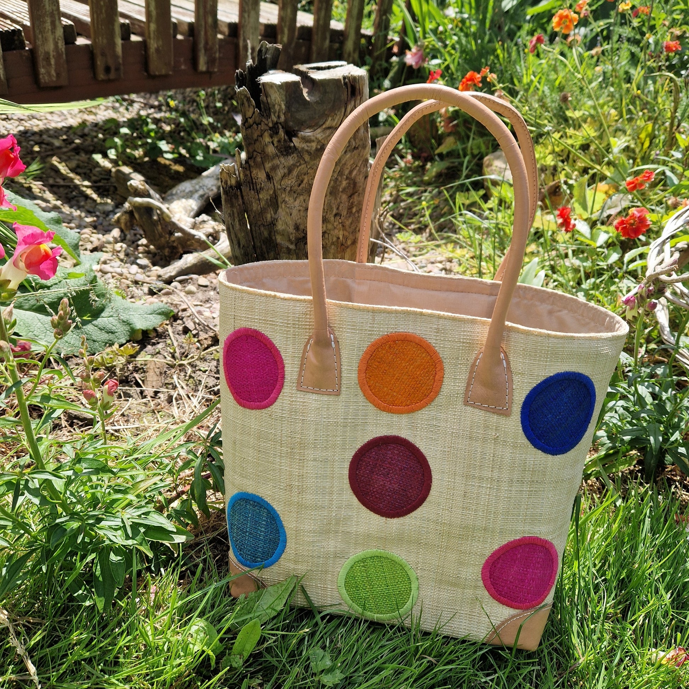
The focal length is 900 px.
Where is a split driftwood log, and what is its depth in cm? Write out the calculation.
Location: (293, 159)
Endpoints: (280, 258), (307, 66)
Apparent size = √((307 − 280)² + (258 − 66)²) = 194 px
True size ≈ 22.0 cm
Depth = focal length × true size / apparent size = 900 × 22.0 / 194 = 102.1 cm
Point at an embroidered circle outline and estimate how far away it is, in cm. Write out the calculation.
Location: (372, 392)
Endpoints: (357, 376), (444, 370)
Apparent size = √((444 − 357)² + (376 − 370)²) = 87 px
True size ≈ 7.7 cm
Depth = focal length × true size / apparent size = 900 × 7.7 / 87 = 79.7 cm
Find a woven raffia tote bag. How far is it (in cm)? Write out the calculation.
Location: (410, 420)
Endpoints: (406, 89), (410, 618)
Apparent size = √((410 − 406)² + (618 − 89)²) = 529 px
True size ≈ 48.5 cm
Depth = focal length × true size / apparent size = 900 × 48.5 / 529 = 82.5 cm
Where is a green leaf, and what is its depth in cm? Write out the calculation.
Location: (87, 308)
Endpoints: (14, 306), (169, 317)
Apparent size = √((169 − 14)² + (317 − 306)²) = 155 px
True size ≈ 20.1 cm
Depth = focal length × true size / apparent size = 900 × 20.1 / 155 = 116.7 cm
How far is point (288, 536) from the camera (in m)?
0.862
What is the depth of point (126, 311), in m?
1.202
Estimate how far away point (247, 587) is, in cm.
88.7
